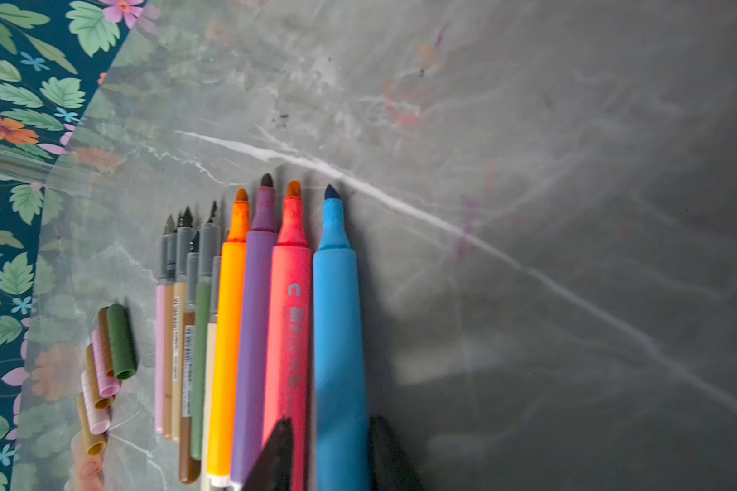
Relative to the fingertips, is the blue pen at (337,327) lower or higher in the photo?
In the photo, the blue pen at (337,327) appears higher than the fingertips.
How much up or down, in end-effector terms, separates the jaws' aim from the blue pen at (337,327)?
The vertical component of the blue pen at (337,327)'s offset from the gripper axis, in the wrist image, is 2.8 cm up.
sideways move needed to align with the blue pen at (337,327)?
The left-right offset of the blue pen at (337,327) with respect to the end effector is 0.4 cm right.
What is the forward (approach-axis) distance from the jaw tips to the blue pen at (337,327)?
The approach depth from the fingertips to the blue pen at (337,327) is about 1.4 cm.
